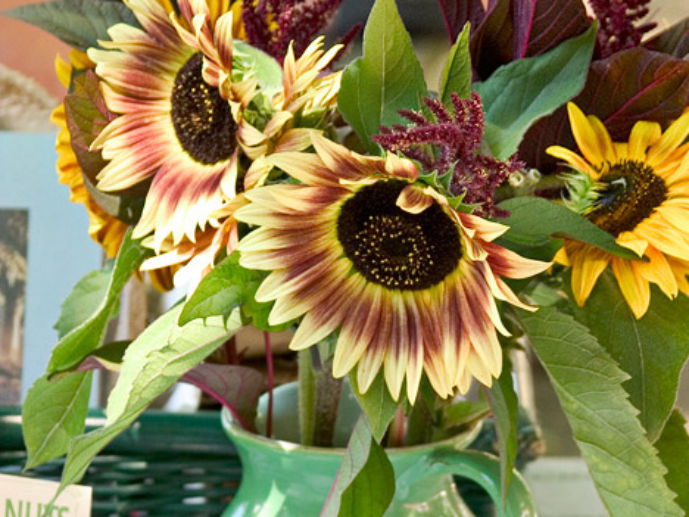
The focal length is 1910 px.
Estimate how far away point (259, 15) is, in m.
0.898
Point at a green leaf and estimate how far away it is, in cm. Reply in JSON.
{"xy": [624, 464], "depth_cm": 84.8}
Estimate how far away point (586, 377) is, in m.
0.856
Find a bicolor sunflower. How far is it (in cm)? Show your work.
Pixel: (382, 268)
Endpoints: (255, 189), (499, 351)
Span in the image = √((499 - 255)² + (351 - 189)²) = 293 px
Physical span ≈ 12.7 cm
Depth = focal length · physical span / span in the image = 1910 · 12.7 / 293 = 82.8 cm
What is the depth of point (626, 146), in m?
0.879
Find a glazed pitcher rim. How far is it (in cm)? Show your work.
Pixel: (339, 451)
Endpoints: (224, 427), (468, 442)
Span in the image = √((468 - 224)² + (442 - 427)²) = 244 px
Physical span ≈ 12.7 cm
Depth = focal length · physical span / span in the image = 1910 · 12.7 / 244 = 99.4 cm
